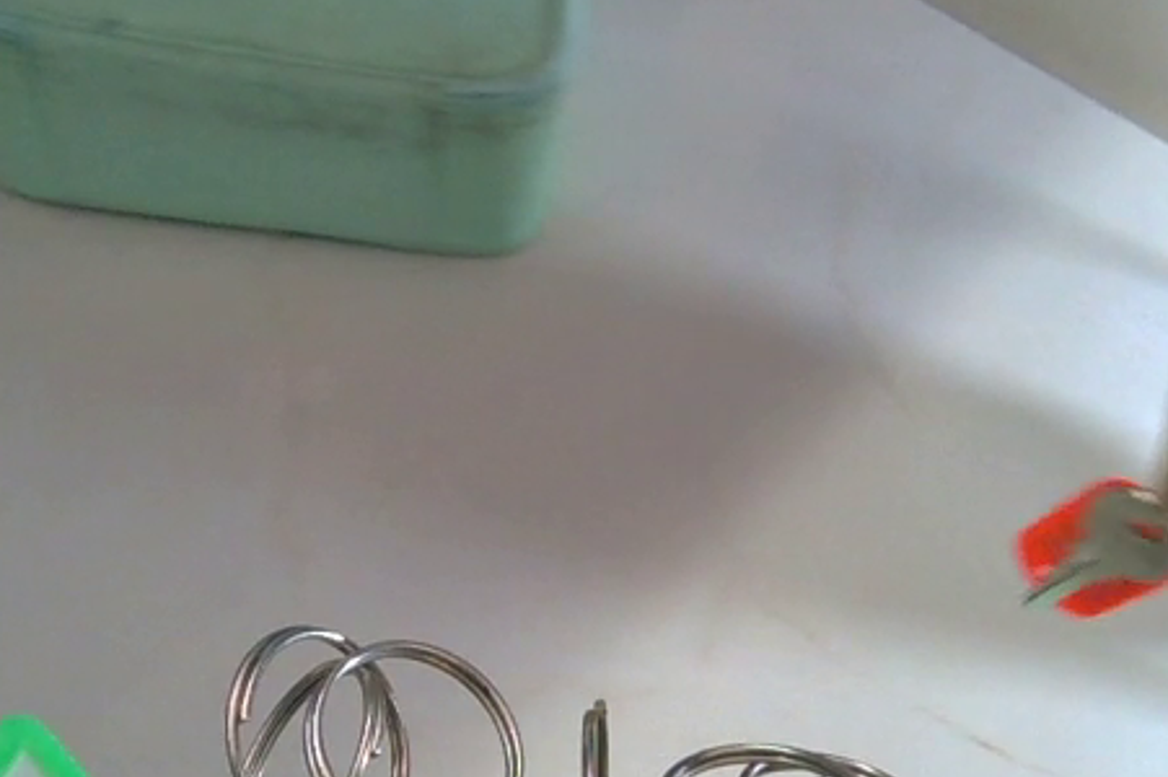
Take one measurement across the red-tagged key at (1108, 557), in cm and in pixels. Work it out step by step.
Physical span ≈ 2.2 cm
Edge pixels: (1080, 493), (1128, 601)
Apparent span = √((1128 - 1080)² + (601 - 493)²) = 118 px
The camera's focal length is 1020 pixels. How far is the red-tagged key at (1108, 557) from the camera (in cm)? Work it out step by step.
Depth = focal length · physical span / apparent span = 1020 · 2.2 / 118 = 19.0 cm
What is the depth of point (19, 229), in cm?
42.5
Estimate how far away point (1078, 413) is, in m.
0.47
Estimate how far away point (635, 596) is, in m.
0.38
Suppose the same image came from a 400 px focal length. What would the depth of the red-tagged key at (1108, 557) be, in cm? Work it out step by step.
Depth = focal length · physical span / apparent span = 400 · 2.2 / 118 = 7.5 cm
